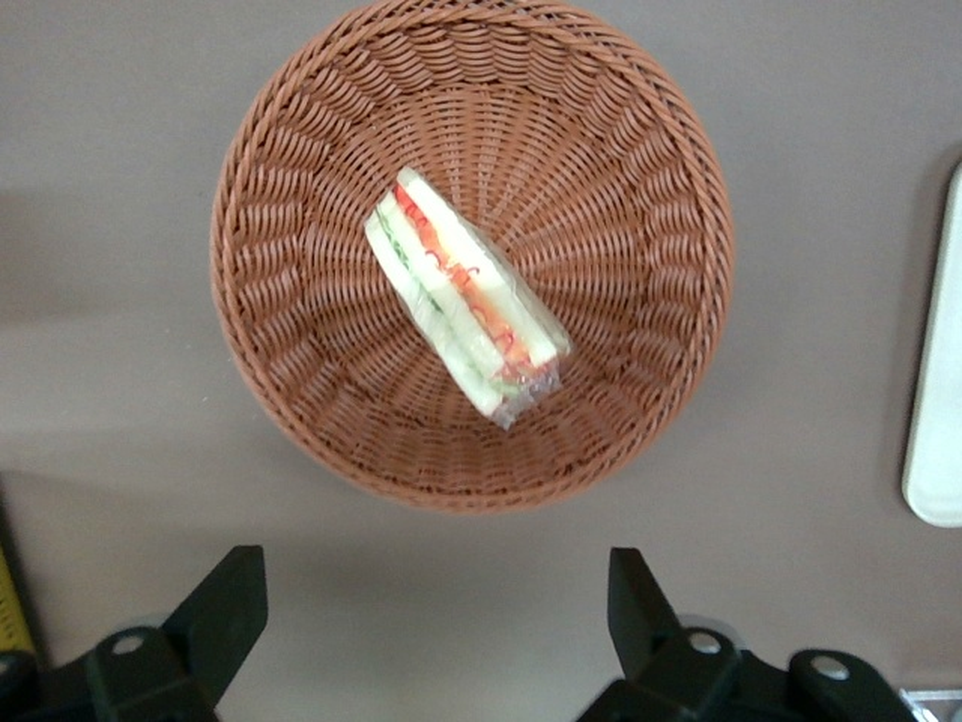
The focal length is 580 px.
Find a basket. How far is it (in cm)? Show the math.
Position in the image: (323, 113)
Opposite edges: (211, 255), (731, 255)
Size in pixels = 731 - 211 = 520 px
True size ≈ 28.8 cm
Distance = focal length * true size / size in pixels = 580 * 28.8 / 520 = 32.1 cm
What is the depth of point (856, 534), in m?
0.431
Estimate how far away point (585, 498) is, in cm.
42.7
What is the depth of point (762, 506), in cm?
42.6
